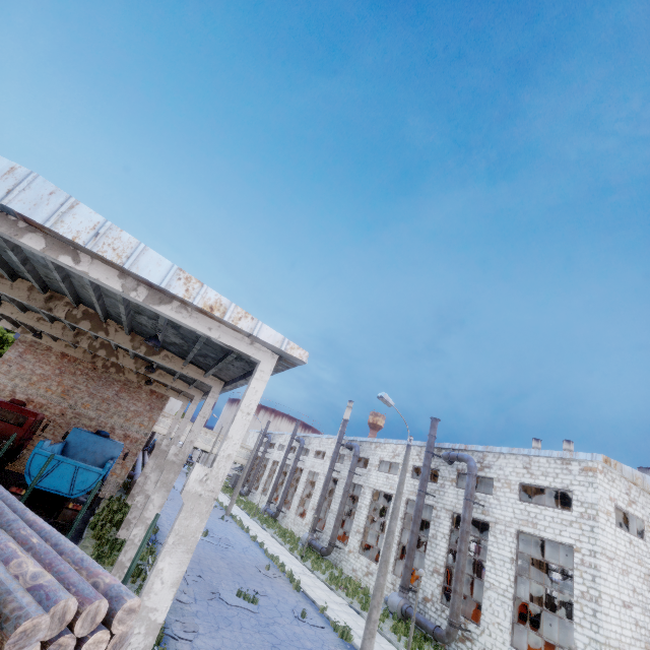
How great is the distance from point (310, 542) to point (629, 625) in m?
23.8

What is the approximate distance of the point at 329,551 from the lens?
94.1 feet

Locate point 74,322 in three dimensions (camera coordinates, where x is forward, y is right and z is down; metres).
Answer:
(12.64, -9.74, -0.10)

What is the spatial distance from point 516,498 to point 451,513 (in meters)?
4.78

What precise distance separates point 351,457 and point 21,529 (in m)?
33.2

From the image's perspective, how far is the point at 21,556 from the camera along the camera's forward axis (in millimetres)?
3605

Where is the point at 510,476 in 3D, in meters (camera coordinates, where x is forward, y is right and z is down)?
(19.86, 11.33, 9.28)

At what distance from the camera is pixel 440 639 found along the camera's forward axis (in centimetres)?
1758

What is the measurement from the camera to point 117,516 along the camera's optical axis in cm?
1836

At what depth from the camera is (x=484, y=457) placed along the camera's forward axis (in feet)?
71.7

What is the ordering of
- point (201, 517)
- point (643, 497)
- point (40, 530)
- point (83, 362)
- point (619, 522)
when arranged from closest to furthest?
point (40, 530), point (201, 517), point (643, 497), point (83, 362), point (619, 522)

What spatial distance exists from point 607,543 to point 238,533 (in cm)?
2461

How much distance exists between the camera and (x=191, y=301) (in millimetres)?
7680

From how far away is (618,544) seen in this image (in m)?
15.7

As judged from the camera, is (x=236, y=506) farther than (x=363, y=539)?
Yes

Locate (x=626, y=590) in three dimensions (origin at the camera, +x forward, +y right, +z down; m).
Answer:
(15.05, 13.94, 12.30)

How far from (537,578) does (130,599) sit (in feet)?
136

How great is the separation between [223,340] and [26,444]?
809 inches

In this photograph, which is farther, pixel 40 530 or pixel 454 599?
pixel 454 599

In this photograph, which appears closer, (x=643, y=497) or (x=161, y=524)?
(x=643, y=497)

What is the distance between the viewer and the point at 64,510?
13.5 meters

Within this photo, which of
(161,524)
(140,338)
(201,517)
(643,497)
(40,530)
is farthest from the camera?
(161,524)

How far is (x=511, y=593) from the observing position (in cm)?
1694
